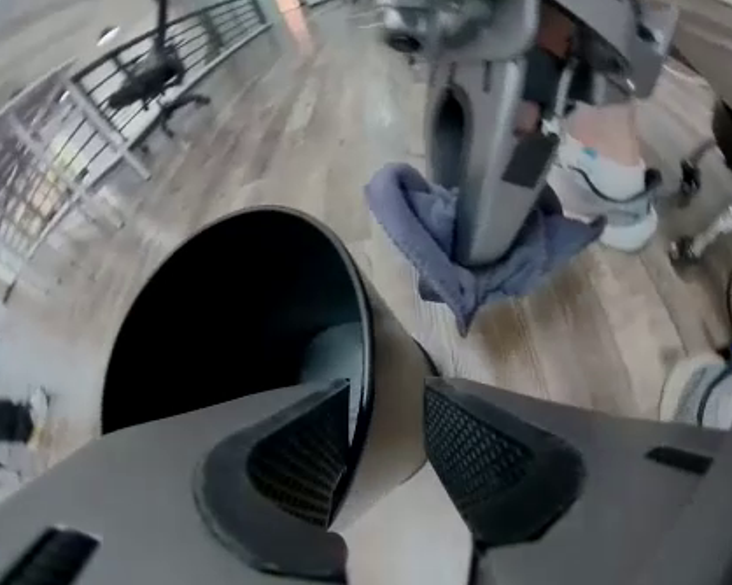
Operator: Which of the point at column 422, row 167 and the point at column 275, row 51 is at the front, depth-wise?
Robot: point at column 422, row 167
Operator: Tell me if the point at column 601, row 393 is beyond 5 in from the camera. True or false?
Robot: True.
Operator: Depth of the point at column 473, row 242 from the viewer (inches)?
Robot: 4.5
Operator: Quick one: depth of the point at column 242, row 41 (inches)?
Robot: 103.7
Operator: What is the distance between the camera and the point at column 522, row 265 (inches)?
Robot: 4.8
Operator: please estimate depth for the point at column 480, row 272
Use inches.
Robot: 5.1
Operator: If you stretched a string from the point at column 242, row 41 straight to the point at column 422, row 167, how long would it be (inches)?
Robot: 173.8
Operator: how far is it the point at column 473, row 242 to the point at column 480, row 272
Use inches.
Robot: 0.8
